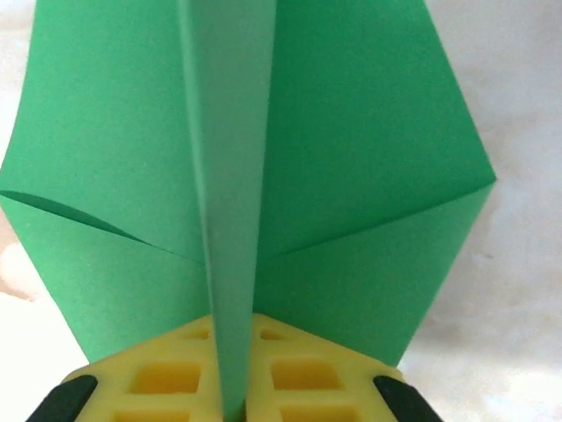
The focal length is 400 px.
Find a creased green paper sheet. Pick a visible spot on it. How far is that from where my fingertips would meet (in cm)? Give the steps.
Where the fingertips would meet: pixel (237, 332), depth ≈ 9.3 cm
Creased green paper sheet: pixel (288, 125), depth ≈ 8.4 cm
Ahead = object depth − fingertip depth = 8.4 − 9.3 = -0.9 cm
Right of the fingertips ≈ 1.1 cm
Down from the fingertips ≈ -4.7 cm
Distance = √(ahead² + right² + down²) = √((-0.9)² + 1.1² + (-4.7)²) = 4.9 cm
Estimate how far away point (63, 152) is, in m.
0.089
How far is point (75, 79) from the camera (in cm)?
8.6
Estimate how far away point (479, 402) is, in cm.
9.5
